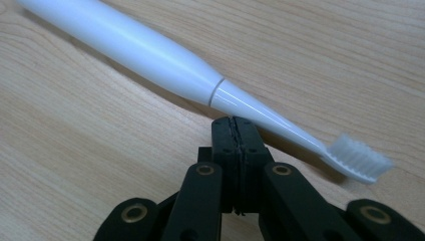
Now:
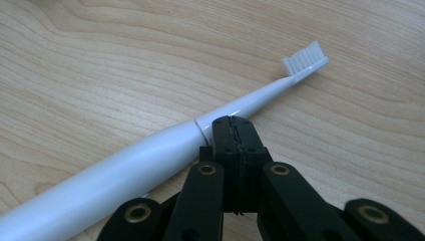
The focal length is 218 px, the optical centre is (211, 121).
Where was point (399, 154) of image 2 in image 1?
[391, 10]
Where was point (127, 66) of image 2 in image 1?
out of view
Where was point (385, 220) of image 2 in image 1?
on the gripper
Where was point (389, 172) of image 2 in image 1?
[380, 24]
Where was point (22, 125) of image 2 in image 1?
out of view
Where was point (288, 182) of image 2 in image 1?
on the gripper
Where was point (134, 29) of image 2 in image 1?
out of view
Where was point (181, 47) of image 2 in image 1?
out of view
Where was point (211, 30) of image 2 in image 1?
out of view
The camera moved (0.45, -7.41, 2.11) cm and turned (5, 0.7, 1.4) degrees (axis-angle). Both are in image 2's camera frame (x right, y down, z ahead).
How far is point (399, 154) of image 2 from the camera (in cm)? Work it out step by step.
Same point in image 1: (391, 10)
Lens distortion: small
With the camera's turn undone = (391, 10) rotated by (-5, -0.7, -1.4) degrees = (377, 30)
Disparity in y = 30 − 154 = -124 px
Pixels from centre = 30 − 121 = -91 px
Depth = (focal length × move down − pixels from centre × move ahead) / disparity = (218 × (-7.41) − (-91) × 2.11) / (-124) = (-1615.38 − (-192.01)) / (-124) = -1423.37 / (-124) = 11.5 cm
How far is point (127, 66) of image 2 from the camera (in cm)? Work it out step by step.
Same point in image 1: out of view, so can't triangulate
Depth ≈ 13.9 cm
